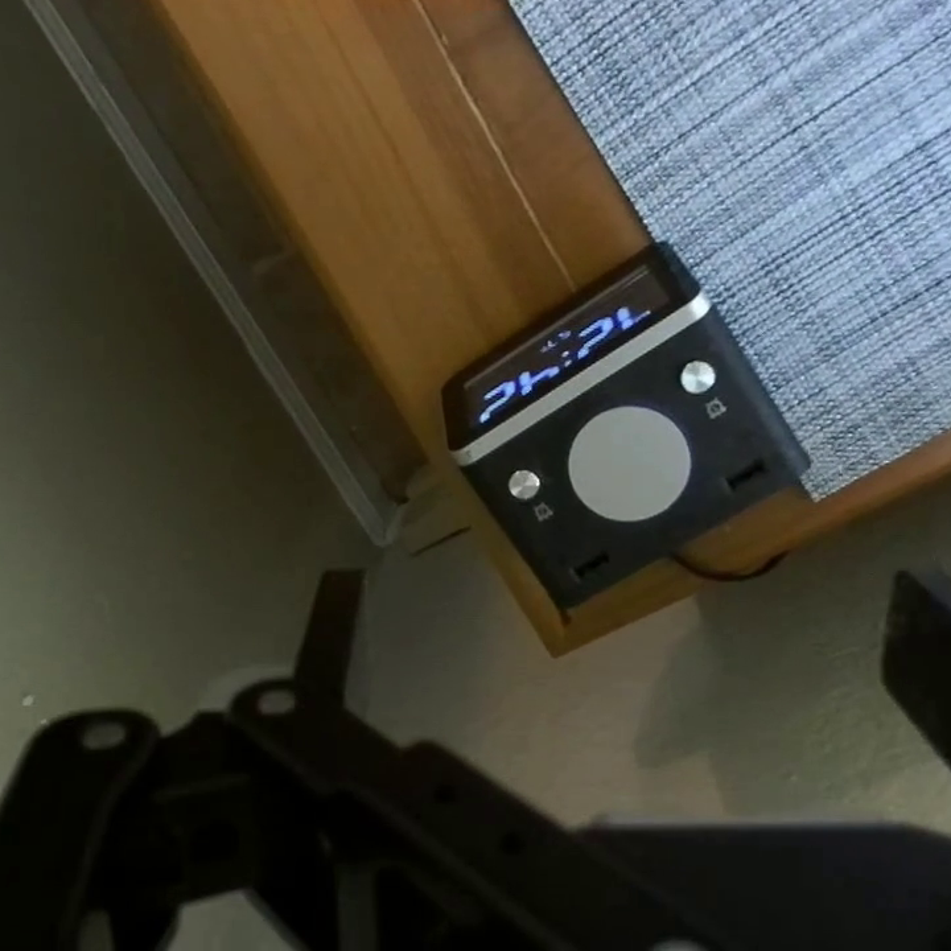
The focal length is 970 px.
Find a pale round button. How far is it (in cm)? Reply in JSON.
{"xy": [628, 464], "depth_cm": 31.4}
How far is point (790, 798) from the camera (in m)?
0.39
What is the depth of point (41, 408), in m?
0.58
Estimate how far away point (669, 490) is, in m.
0.32
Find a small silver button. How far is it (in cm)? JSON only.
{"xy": [698, 378], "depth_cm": 30.4}
